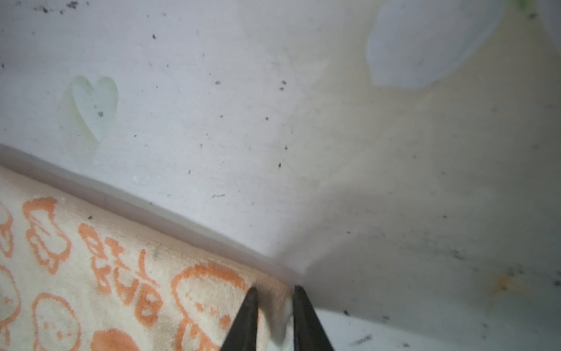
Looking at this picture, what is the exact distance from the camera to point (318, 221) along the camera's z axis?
0.089 m

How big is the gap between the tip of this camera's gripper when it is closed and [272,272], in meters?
0.011

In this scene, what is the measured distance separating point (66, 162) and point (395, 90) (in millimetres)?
184

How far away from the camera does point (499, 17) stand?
64mm

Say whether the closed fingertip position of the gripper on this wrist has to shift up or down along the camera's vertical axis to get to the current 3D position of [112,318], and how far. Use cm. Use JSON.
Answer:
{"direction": "down", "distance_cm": 2.7}

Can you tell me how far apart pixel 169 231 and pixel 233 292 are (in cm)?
4.9

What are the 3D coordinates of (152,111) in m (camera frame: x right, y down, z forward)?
(-0.064, -0.036, 0.102)

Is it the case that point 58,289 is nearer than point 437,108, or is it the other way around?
point 437,108

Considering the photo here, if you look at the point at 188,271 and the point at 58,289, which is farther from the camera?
the point at 58,289

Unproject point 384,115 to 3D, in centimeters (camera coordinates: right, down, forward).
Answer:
(4.3, -2.5, 7.6)

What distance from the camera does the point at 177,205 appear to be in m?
0.107

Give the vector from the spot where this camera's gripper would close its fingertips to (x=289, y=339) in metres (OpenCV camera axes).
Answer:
(0.008, 0.022, 0.005)

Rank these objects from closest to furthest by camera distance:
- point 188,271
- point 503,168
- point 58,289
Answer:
point 503,168
point 188,271
point 58,289

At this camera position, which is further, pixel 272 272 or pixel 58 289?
pixel 58 289

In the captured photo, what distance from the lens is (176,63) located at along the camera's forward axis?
0.095 meters

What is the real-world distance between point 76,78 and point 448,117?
0.600 feet

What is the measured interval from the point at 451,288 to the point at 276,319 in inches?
2.99

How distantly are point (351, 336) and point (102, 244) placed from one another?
0.139m

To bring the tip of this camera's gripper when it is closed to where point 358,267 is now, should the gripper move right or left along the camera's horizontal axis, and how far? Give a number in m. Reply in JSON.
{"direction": "right", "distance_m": 0.038}

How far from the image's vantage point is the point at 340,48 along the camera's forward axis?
77 millimetres

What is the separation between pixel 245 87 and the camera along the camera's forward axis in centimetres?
8.8

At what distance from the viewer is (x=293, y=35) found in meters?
0.080

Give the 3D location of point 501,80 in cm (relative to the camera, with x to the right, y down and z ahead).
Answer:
(7.6, -3.3, 6.6)

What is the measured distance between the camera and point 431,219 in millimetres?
78

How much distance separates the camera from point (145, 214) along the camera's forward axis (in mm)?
114

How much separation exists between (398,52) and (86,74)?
0.508ft

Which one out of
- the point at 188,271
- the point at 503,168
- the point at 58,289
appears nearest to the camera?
the point at 503,168
